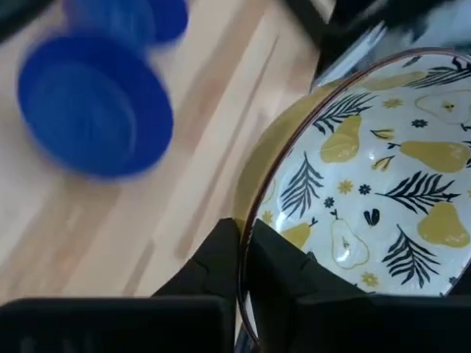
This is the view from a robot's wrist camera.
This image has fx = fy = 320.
In this image, the depth of the blue bowl @ (96,109) is roughly 28.2 centimeters.
The real-world width of the blue bowl @ (96,109) is close to 12.1 centimeters.
The camera is separated from the mid-table patterned bowl @ (371,180) by 15.5 centimeters.
